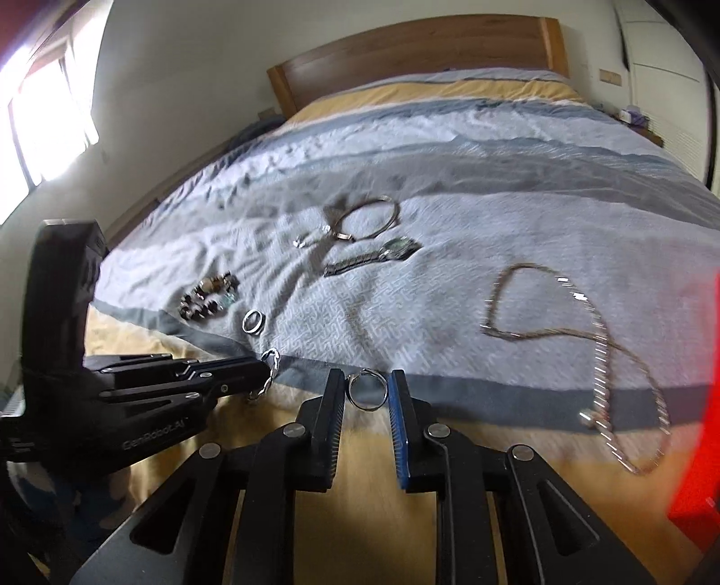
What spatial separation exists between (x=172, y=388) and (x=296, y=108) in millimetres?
2013

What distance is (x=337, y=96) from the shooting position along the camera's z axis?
44.46 inches

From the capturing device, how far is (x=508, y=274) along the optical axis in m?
0.160

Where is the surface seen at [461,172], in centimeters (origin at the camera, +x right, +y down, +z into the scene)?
(11.0, -15.5, 28.1)

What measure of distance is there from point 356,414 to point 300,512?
5.8cm

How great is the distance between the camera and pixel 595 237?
0.504 ft

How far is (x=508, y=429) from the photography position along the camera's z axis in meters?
0.104

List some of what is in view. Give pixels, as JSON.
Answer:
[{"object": "small silver ring", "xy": [368, 392]}, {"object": "chain necklace", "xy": [600, 359]}]

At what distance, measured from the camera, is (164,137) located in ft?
3.828

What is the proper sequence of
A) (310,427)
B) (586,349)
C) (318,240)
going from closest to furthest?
(310,427), (586,349), (318,240)

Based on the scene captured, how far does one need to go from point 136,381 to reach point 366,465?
0.146 meters

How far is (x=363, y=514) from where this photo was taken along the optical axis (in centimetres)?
9.5

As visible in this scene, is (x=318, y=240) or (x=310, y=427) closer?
(x=310, y=427)

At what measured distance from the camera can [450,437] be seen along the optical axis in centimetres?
7.4

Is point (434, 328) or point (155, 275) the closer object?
point (434, 328)

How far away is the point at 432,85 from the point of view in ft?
3.033

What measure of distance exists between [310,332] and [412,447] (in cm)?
12.1

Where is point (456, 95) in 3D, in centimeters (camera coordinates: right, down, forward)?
(37.0, -86.6, 85.2)
